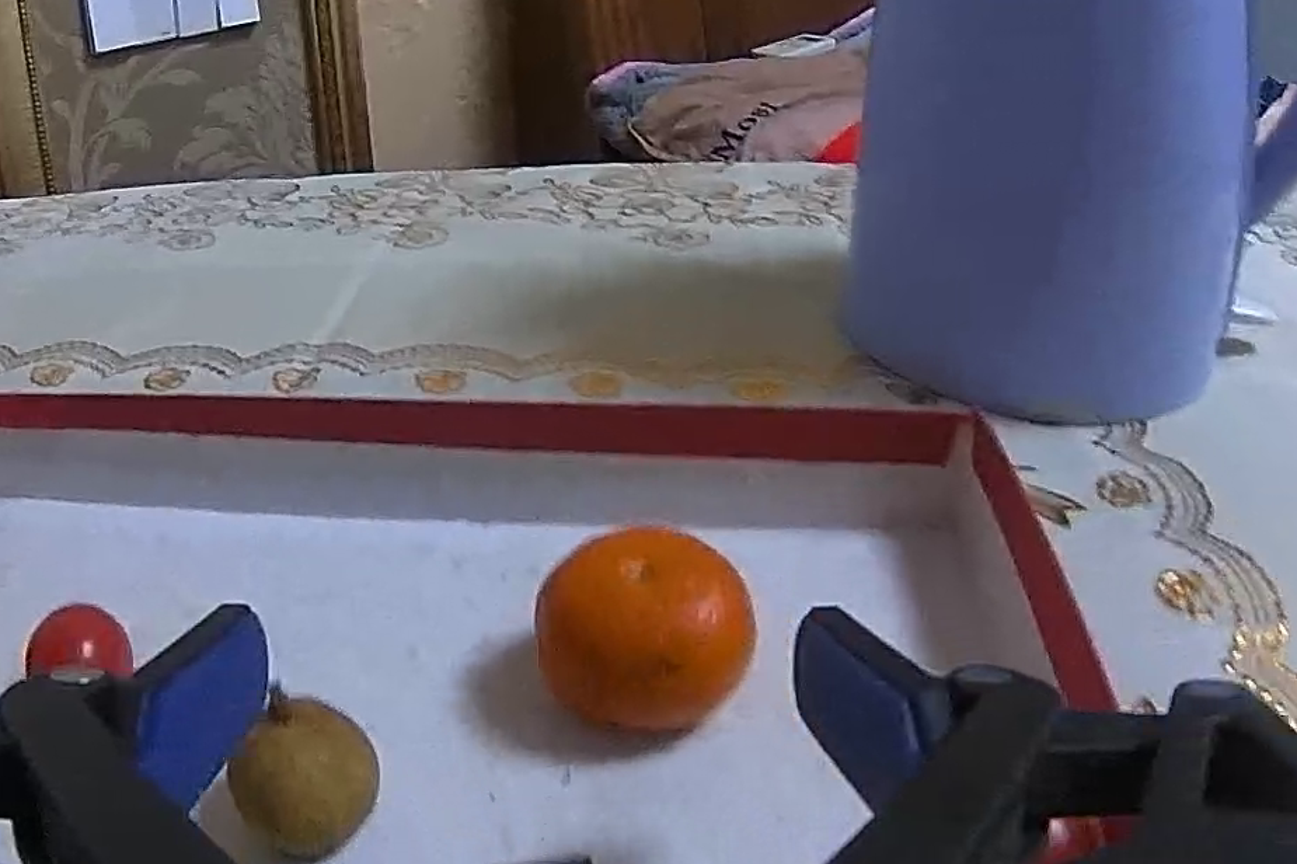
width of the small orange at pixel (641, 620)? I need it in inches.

1.8 inches.

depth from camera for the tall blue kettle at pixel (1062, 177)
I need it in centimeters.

29.3 centimeters.

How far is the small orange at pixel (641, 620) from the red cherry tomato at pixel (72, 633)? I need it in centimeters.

12.3 centimeters.

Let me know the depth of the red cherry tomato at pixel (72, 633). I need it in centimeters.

20.9 centimeters.

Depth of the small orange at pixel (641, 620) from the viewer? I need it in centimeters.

19.9 centimeters.

